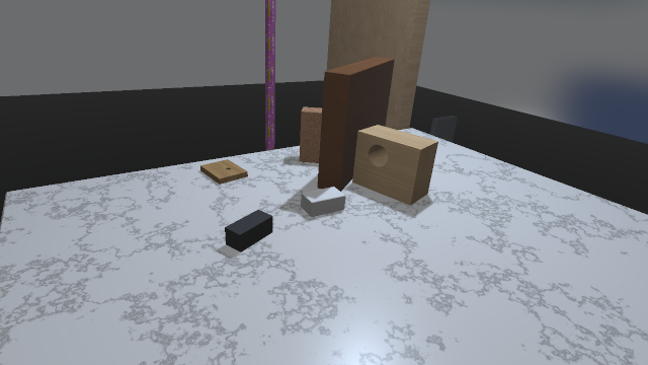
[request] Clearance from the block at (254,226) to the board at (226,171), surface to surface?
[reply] 5.2 inches
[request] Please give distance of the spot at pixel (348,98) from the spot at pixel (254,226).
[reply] 8.3 inches
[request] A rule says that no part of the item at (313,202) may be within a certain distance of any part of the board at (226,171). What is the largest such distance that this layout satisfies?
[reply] 4.9 inches
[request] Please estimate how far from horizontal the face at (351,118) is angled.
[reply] 90 deg
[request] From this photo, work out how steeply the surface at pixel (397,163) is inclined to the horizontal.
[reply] 90 deg
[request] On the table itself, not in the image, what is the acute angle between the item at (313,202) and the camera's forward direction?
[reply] 59 deg
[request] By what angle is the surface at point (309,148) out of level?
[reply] 90 deg
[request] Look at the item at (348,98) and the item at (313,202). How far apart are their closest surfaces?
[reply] 1.0 inches
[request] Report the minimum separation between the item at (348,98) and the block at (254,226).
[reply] 5.3 inches
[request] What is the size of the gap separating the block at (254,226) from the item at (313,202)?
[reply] 2.3 inches
